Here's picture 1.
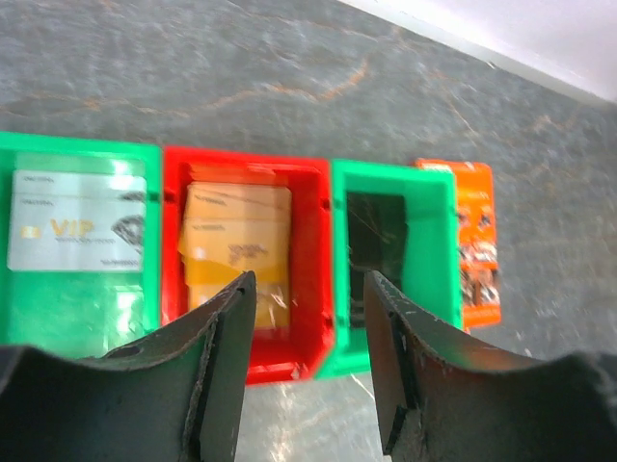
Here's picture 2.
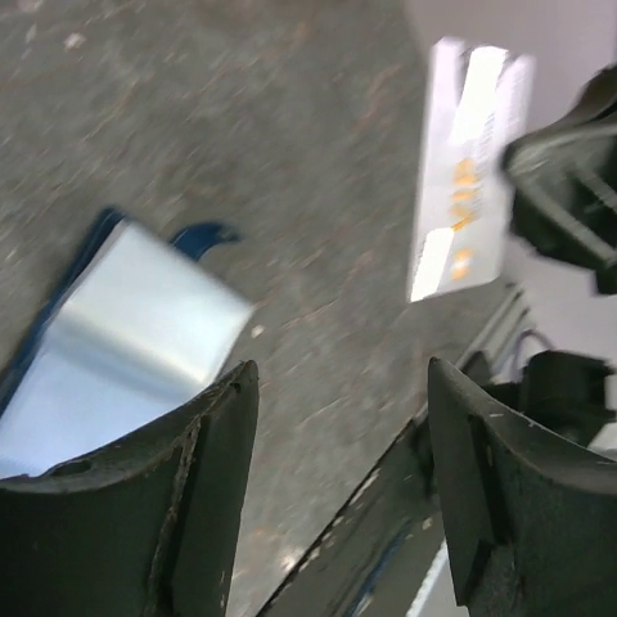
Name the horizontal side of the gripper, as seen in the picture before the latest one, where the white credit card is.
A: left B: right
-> A
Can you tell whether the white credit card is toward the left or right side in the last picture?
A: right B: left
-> A
